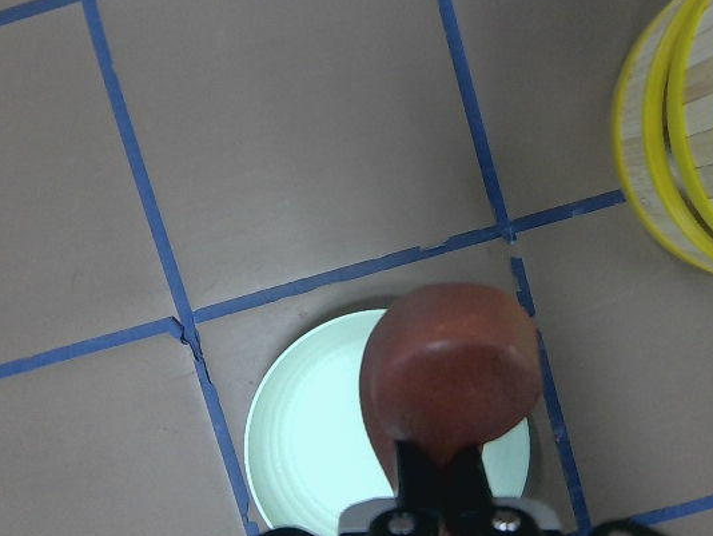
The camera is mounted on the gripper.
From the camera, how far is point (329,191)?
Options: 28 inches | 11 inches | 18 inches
18 inches
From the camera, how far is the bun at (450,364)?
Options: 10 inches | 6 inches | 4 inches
6 inches
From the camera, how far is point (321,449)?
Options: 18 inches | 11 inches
18 inches
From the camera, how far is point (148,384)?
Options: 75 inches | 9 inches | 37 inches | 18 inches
18 inches
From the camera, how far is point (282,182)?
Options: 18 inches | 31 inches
18 inches
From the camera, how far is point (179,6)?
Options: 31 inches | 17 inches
17 inches
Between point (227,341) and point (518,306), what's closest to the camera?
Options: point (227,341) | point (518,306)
point (518,306)
